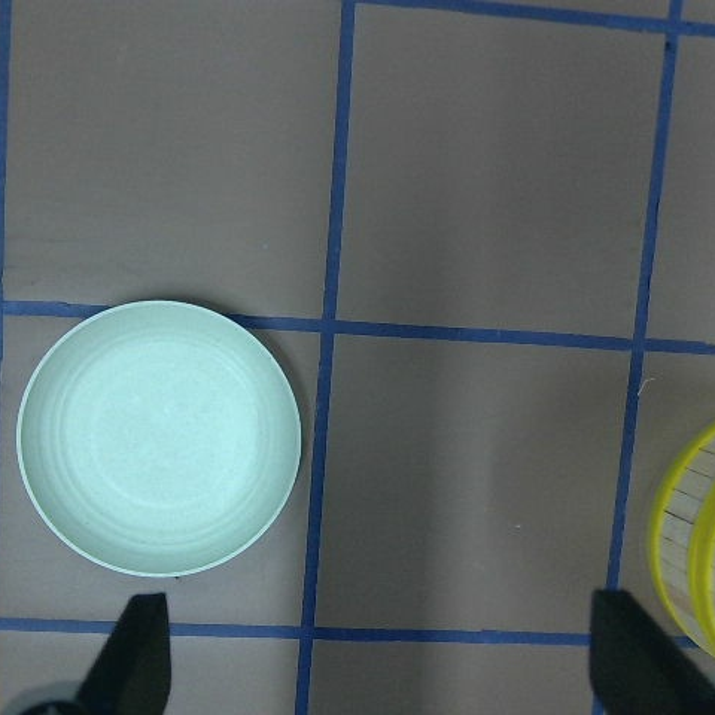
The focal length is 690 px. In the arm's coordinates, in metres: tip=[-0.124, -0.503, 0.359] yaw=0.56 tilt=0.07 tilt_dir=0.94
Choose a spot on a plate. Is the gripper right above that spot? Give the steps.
Plate: pixel (160, 435)
Going straight down, the gripper lands at: (308, 397)
Offset right in the image ~ -0.111 m
Offset up in the image ~ -0.026 m
Image right, in the arm's axes = (cos(yaw), sin(yaw)) = (cos(0.56), sin(0.56)) = (0.847, 0.531)
Image up, in the arm's axes = (-sin(yaw), cos(yaw)) = (-0.531, 0.847)
Move = offset right * image right + offset up * image up = -0.111 * (0.847, 0.531) + (-0.026) * (-0.531, 0.847) = (-0.080, -0.081) m
Goal = tip + move = (-0.124, -0.503) + (-0.080, -0.081) = (-0.204, -0.584) m
Length of the move = sqrt((-0.080)**2 + (-0.081)**2) = 0.114 m
Lined up (within 0.02 m)? 0.114 >= 0.02, so no
